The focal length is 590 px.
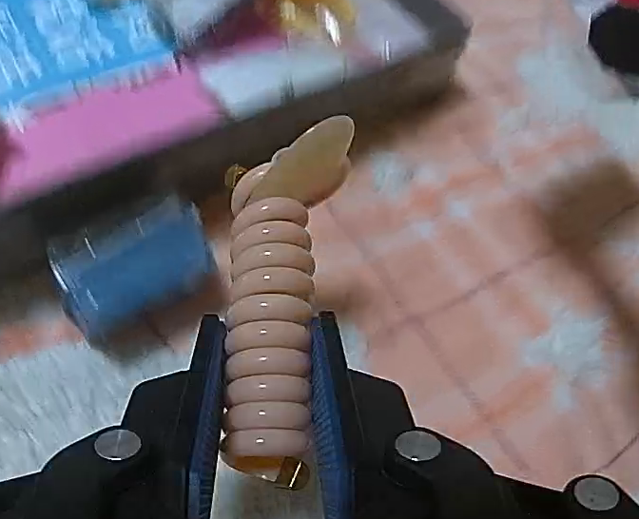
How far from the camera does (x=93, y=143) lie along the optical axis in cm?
19.1

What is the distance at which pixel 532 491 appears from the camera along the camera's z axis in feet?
0.26

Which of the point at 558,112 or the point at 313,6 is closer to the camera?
the point at 313,6

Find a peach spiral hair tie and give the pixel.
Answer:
(271, 312)

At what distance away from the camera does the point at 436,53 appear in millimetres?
211

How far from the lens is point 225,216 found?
195 millimetres

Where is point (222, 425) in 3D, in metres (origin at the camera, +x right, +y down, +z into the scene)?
(-0.017, 0.031, 0.105)

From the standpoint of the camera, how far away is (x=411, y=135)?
0.23 meters

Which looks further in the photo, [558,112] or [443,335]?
[558,112]

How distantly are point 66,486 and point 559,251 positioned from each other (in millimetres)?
202

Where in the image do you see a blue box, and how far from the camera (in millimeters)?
(138, 269), 150 millimeters

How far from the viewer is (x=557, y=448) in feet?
0.59

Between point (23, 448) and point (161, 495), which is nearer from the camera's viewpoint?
point (161, 495)

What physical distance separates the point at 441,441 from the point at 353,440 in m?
0.01

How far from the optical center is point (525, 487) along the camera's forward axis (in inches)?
3.12

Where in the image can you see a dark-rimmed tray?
(442, 36)

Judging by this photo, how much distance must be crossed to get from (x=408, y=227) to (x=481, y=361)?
5.5cm

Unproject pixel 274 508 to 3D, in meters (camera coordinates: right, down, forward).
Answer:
(-0.011, 0.069, 0.152)

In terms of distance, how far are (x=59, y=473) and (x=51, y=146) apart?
0.15m

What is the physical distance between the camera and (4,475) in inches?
5.35
